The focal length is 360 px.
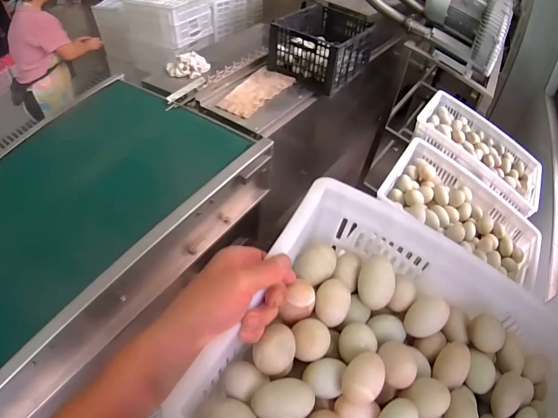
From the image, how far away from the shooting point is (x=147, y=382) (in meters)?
0.27

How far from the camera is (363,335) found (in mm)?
366

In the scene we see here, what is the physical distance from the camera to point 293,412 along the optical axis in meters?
0.28

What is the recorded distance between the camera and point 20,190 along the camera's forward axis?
96.7 cm

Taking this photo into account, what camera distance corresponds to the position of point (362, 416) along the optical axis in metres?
0.31

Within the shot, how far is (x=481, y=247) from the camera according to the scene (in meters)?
0.86

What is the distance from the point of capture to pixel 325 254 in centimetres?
41.7

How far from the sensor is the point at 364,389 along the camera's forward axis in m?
0.32

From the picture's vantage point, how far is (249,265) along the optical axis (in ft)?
1.02

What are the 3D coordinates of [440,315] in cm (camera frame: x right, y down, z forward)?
(20.2, 11.5, 38.8)
